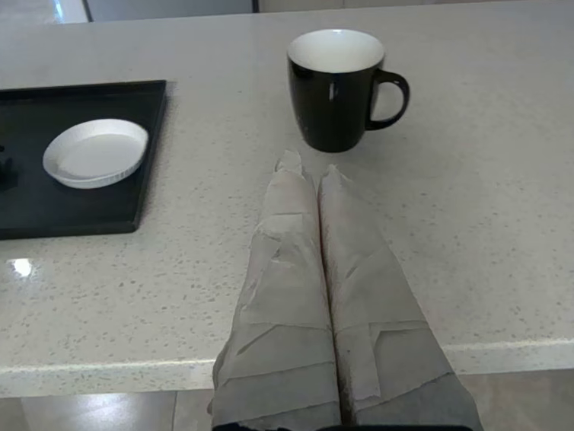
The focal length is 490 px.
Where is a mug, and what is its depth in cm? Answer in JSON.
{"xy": [339, 89], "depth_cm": 43.3}
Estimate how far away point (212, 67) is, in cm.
60.1
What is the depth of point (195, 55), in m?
0.62
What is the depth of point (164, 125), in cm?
52.6
